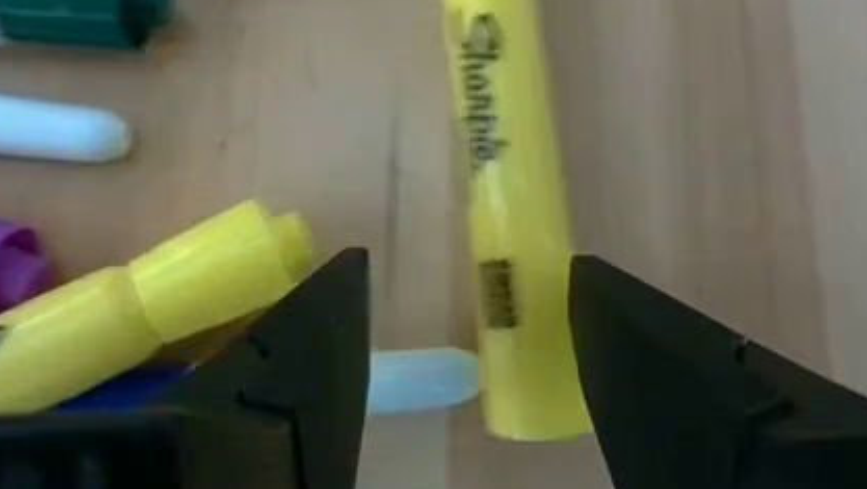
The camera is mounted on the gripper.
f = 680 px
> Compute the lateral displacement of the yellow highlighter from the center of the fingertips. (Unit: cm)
0.3 centimeters to the right
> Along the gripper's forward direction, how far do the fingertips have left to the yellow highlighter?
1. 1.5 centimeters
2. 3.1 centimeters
1
